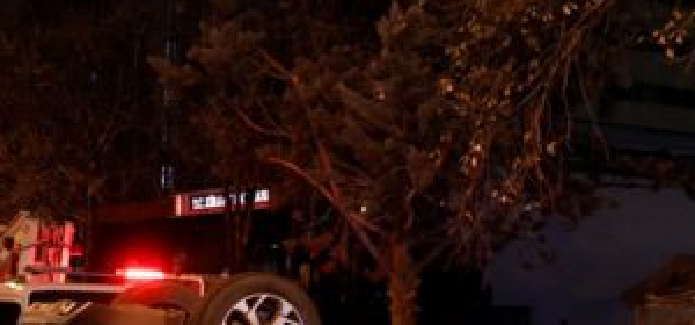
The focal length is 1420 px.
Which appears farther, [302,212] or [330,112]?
[302,212]

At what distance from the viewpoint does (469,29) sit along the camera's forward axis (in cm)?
1116

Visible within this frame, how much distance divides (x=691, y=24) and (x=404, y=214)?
20.0 ft

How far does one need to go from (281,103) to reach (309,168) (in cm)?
85

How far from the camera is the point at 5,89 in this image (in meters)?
23.8

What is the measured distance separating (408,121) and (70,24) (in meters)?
11.6

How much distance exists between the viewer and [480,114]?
11.6 meters

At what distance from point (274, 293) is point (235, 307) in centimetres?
20

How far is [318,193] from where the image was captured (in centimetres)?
1743

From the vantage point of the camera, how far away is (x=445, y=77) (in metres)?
11.9

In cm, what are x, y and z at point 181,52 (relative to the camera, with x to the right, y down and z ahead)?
(-270, -180, 2348)

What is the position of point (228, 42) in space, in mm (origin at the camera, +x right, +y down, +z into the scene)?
(-1321, -1328, 15934)

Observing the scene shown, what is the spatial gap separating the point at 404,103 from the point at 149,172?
11377mm

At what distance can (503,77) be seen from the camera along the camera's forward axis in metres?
11.0

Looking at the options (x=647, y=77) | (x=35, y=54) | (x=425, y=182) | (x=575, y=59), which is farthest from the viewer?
(x=647, y=77)

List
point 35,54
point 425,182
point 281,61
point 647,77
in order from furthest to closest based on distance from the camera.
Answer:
1. point 647,77
2. point 35,54
3. point 281,61
4. point 425,182

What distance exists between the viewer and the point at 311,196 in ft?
58.6

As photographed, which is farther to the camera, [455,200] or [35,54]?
[35,54]

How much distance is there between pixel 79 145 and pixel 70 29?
2.01m

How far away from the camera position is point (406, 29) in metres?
14.3

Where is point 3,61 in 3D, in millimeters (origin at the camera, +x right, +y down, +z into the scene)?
(-5721, -1677, 24085)

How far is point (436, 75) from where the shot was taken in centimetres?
1466
